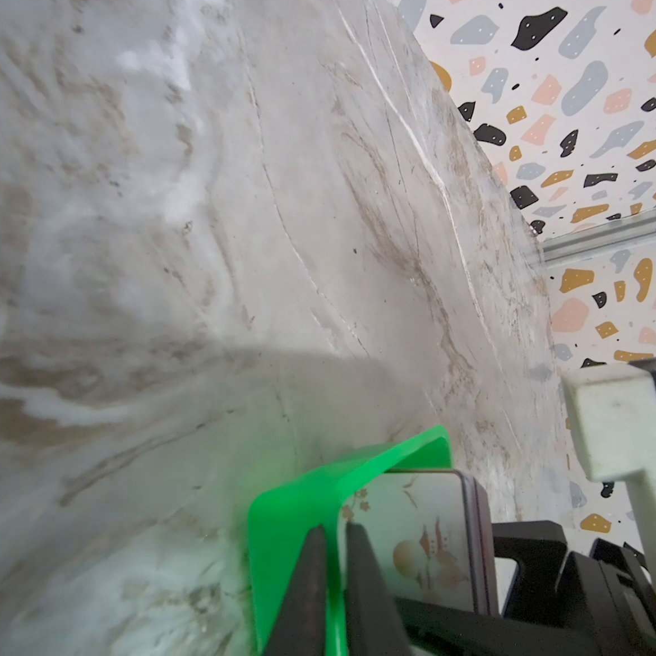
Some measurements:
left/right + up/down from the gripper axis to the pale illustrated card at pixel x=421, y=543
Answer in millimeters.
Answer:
right by 29 mm; down by 26 mm
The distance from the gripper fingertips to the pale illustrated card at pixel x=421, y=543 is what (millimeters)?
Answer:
roughly 45 mm
